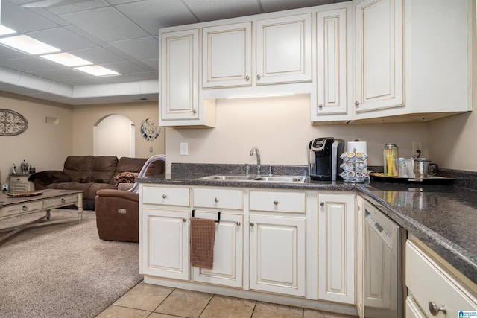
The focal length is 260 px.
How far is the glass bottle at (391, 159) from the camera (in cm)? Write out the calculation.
Edges: (390, 143), (390, 176)
Physical size ≈ 24.6 cm
Size in the image = 176 - 143 = 33 px
Depth = focal length * physical size / size in the image = 260 * 24.6 / 33 = 193.8 cm
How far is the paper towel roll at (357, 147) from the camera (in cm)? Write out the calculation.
Edges: (346, 147), (367, 147)
Physical size ≈ 15.5 cm
Size in the image = 367 - 346 = 21 px
Depth = focal length * physical size / size in the image = 260 * 15.5 / 21 = 191.9 cm
